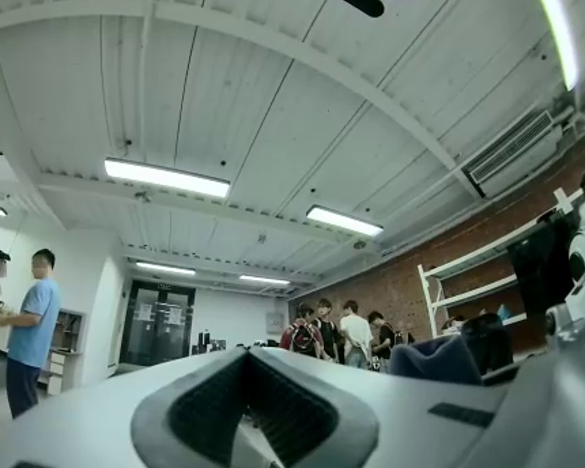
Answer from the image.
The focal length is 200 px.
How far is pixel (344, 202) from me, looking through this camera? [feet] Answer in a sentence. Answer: From the viewpoint of this photo, pixel (344, 202) is 9.6 feet away.
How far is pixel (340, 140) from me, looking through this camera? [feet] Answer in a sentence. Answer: From the viewpoint of this photo, pixel (340, 140) is 6.7 feet away.
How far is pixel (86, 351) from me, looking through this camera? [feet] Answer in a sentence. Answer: From the viewpoint of this photo, pixel (86, 351) is 5.7 feet away.
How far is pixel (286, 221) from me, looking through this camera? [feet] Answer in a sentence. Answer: From the viewpoint of this photo, pixel (286, 221) is 10.2 feet away.
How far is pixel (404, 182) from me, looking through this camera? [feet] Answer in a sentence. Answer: From the viewpoint of this photo, pixel (404, 182) is 8.8 feet away.
